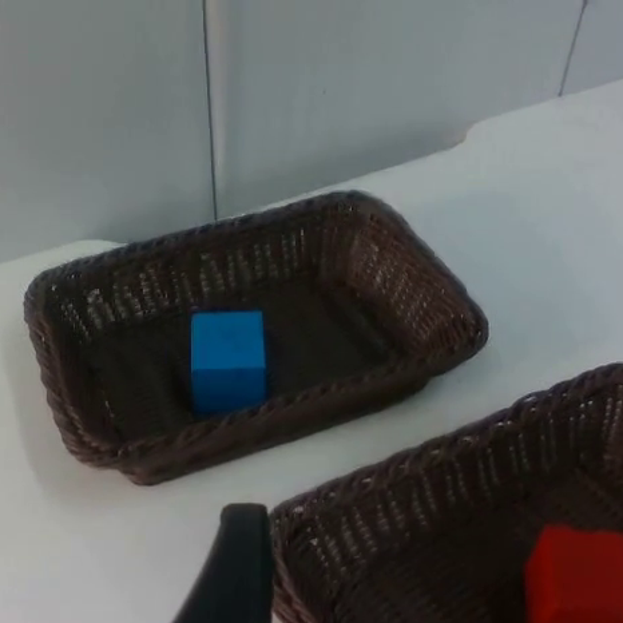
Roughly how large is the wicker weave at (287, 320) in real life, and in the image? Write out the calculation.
Real span ≈ 29.2 cm
Edge pixels: (48, 392), (448, 272)
Apparent span = √((448 - 48)² + (392 - 272)²) = 418 px
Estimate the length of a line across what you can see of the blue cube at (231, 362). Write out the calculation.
Real span ≈ 4.8 cm
Edge pixels: (191, 362), (265, 362)
Apparent span = 265 - 191 = 74 px
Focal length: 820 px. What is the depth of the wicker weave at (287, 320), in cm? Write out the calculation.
Depth = focal length × real span / apparent span = 820 × 29.2 / 418 = 57.3 cm
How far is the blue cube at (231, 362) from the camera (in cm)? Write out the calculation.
Depth = focal length × real span / apparent span = 820 × 4.8 / 74 = 53.2 cm
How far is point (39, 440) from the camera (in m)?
0.585
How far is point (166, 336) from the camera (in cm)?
63.1
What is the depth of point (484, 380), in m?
0.607
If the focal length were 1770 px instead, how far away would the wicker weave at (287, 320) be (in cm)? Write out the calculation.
Depth = focal length × real span / apparent span = 1770 × 29.2 / 418 = 123.6 cm
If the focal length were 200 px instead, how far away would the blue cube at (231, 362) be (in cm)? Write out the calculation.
Depth = focal length × real span / apparent span = 200 × 4.8 / 74 = 13.0 cm
